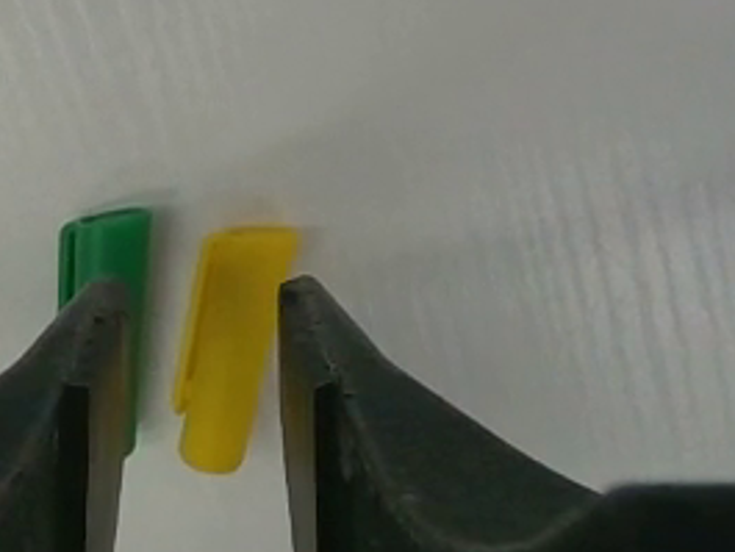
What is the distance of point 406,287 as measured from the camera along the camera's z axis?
0.595ft

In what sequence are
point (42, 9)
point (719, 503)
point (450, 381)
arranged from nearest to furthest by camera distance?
point (719, 503)
point (42, 9)
point (450, 381)

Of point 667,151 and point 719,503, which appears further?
point 667,151

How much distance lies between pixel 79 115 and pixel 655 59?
90 mm

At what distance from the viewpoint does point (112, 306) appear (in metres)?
0.127

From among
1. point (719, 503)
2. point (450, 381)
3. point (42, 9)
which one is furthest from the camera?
point (450, 381)

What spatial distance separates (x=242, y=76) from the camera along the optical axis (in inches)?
6.59

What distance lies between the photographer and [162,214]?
6.80 inches

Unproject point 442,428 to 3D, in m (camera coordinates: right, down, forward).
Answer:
(0.006, 0.013, 0.095)

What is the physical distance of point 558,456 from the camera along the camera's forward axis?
19.4 centimetres

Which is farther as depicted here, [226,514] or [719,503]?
[226,514]

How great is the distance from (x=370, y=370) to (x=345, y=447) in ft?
0.064

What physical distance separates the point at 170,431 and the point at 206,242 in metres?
0.035

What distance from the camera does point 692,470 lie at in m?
0.198

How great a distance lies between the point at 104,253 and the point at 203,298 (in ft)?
0.058

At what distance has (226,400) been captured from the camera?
0.176m

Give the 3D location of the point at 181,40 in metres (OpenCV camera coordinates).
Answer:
(-0.029, -0.036, 0.164)

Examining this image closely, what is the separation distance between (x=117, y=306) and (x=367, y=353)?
3.3cm

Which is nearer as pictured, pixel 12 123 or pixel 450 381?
pixel 12 123

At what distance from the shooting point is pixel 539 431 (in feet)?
0.630

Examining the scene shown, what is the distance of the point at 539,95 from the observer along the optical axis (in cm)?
17.4

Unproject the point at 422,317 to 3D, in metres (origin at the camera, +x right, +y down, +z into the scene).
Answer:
(0.009, 0.007, 0.183)

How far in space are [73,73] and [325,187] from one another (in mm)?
44
